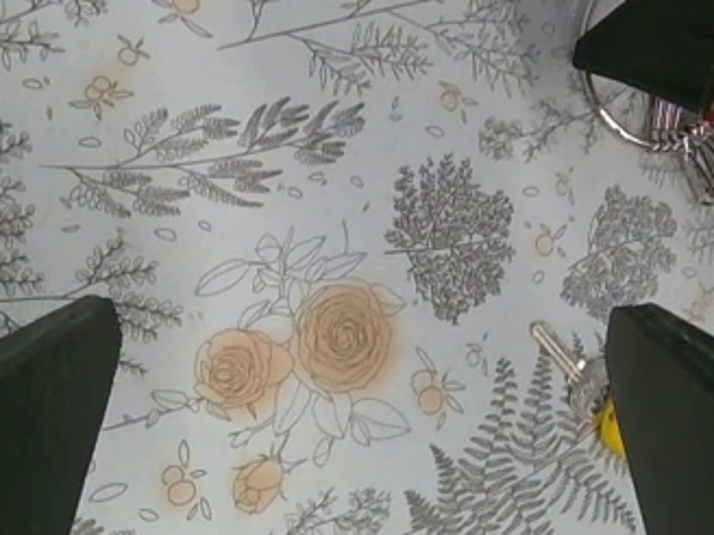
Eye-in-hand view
pixel [540, 390] depth (centimeters) ... 34
pixel [649, 9] depth (centimeters) ... 31
pixel [327, 192] depth (centimeters) ... 30
